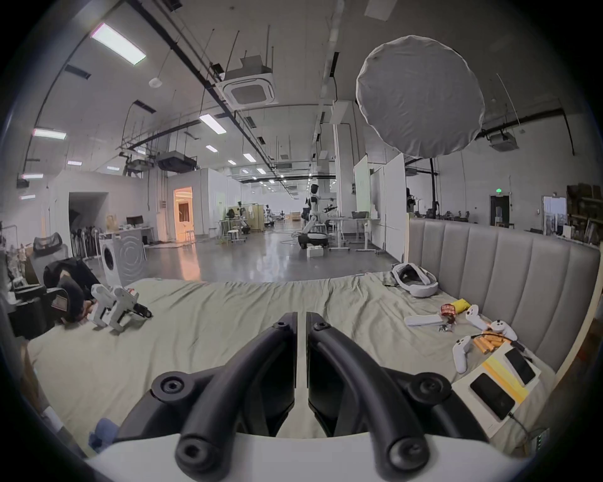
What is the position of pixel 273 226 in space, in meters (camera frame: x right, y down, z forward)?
(-1.057, -0.568, 6.720)

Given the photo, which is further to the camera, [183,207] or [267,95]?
[183,207]

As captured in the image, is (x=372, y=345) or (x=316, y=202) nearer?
(x=372, y=345)

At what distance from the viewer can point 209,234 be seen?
247.91 inches

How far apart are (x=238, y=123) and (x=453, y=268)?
552.1 cm

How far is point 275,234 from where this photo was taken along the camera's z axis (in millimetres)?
6393

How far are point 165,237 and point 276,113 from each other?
6.420 metres

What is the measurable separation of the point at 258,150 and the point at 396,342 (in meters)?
7.488

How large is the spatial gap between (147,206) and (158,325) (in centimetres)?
747.0

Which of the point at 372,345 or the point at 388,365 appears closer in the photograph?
the point at 388,365

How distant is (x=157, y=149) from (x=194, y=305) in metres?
7.351

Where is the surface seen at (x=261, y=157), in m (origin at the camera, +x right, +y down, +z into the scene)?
(-1.640, -3.464, 6.687)

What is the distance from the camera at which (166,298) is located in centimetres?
75.0

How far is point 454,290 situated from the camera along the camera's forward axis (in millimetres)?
608

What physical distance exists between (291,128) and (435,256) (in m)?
7.113

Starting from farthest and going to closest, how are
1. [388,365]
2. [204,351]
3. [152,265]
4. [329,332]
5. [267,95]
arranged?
[152,265], [267,95], [204,351], [388,365], [329,332]

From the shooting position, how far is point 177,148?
16.975ft

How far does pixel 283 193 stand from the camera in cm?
679.0

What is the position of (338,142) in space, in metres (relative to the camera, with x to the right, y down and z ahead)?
(1.240, -3.375, 5.398)

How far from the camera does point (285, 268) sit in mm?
2932

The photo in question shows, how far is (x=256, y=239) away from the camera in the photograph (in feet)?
18.920

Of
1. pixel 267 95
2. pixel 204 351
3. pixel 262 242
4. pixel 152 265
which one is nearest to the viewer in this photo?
pixel 204 351

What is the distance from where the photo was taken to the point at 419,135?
85.1 cm
